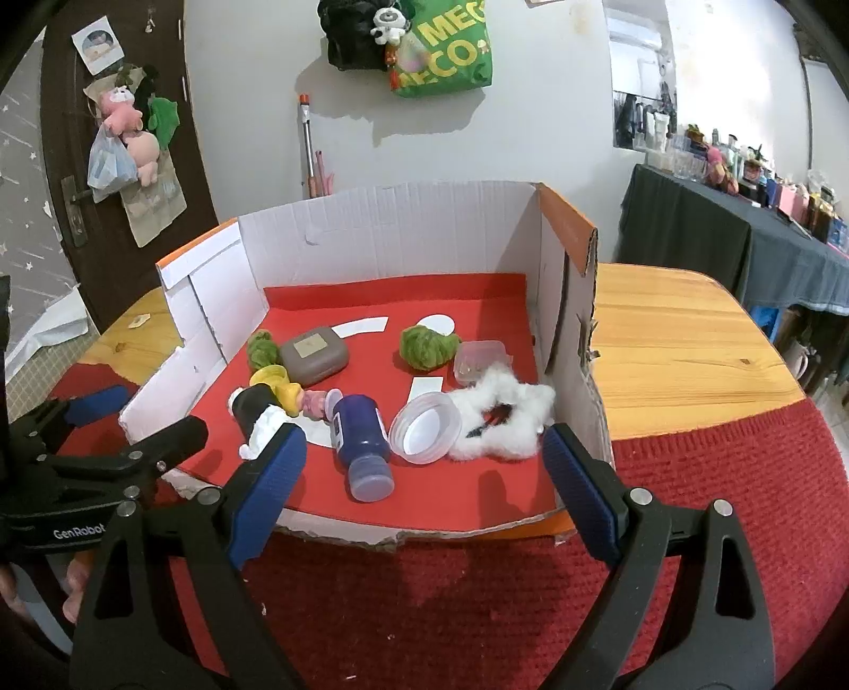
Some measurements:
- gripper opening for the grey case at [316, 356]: 5cm.
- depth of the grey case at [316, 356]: 22cm.
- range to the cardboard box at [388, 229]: 26cm.
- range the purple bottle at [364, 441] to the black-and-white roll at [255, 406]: 8cm.
